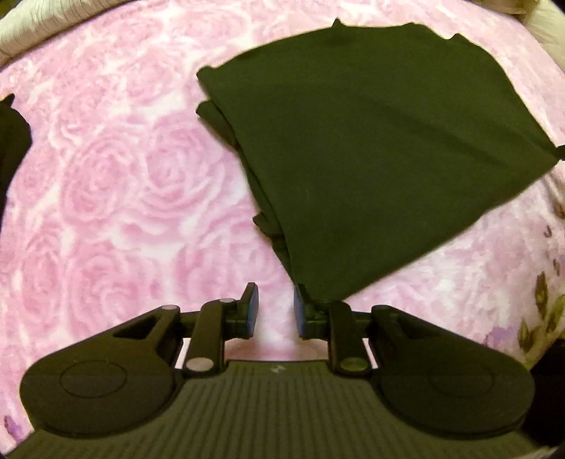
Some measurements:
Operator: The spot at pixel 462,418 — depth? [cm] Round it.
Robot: 4 cm
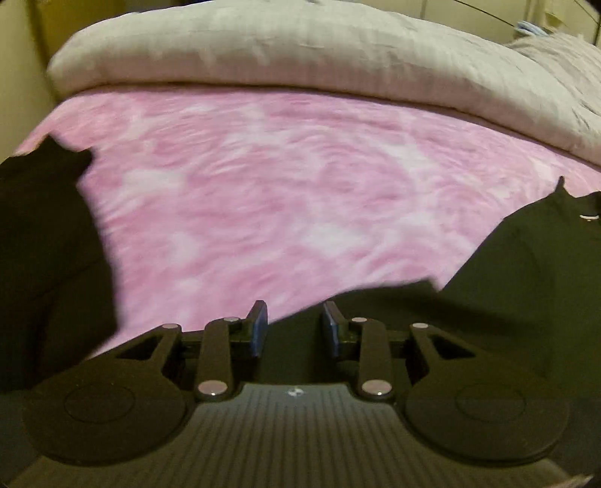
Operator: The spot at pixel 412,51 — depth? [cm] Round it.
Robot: 28 cm
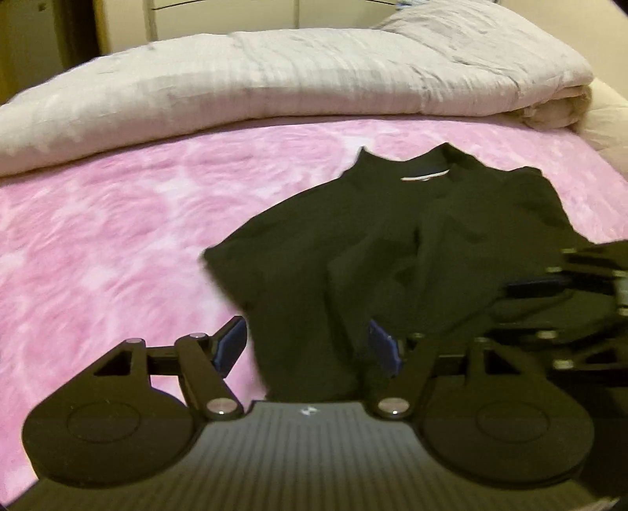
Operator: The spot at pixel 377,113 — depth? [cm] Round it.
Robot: 46 cm
